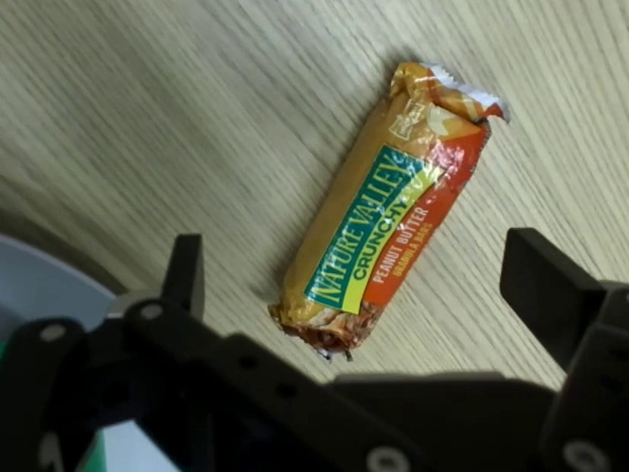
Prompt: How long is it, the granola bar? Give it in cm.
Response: About 11.5 centimeters

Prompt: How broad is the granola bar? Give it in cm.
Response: About 4.4 centimeters

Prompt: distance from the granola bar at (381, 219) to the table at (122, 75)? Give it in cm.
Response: About 10.6 centimeters

